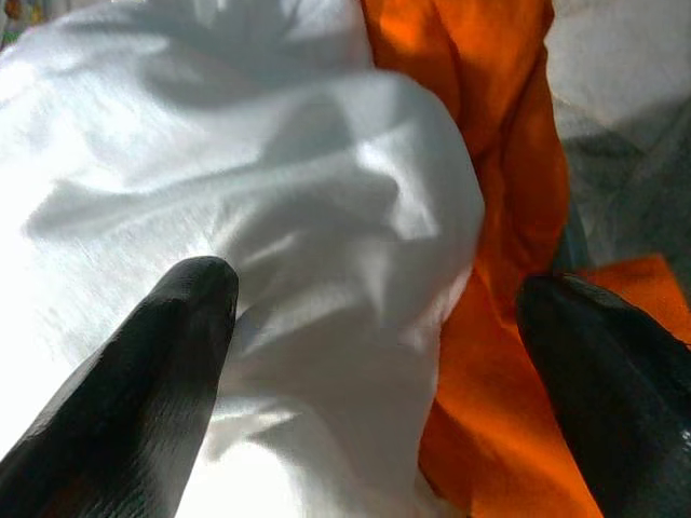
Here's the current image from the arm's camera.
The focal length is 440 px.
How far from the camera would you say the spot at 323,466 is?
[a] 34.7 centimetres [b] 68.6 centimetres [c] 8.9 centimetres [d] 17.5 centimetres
[c] 8.9 centimetres
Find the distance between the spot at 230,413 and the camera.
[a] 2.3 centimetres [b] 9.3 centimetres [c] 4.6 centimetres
[b] 9.3 centimetres
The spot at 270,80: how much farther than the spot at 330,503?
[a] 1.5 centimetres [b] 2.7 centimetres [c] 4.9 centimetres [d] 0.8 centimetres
[c] 4.9 centimetres
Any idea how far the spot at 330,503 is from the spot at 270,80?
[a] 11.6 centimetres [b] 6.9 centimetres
[a] 11.6 centimetres
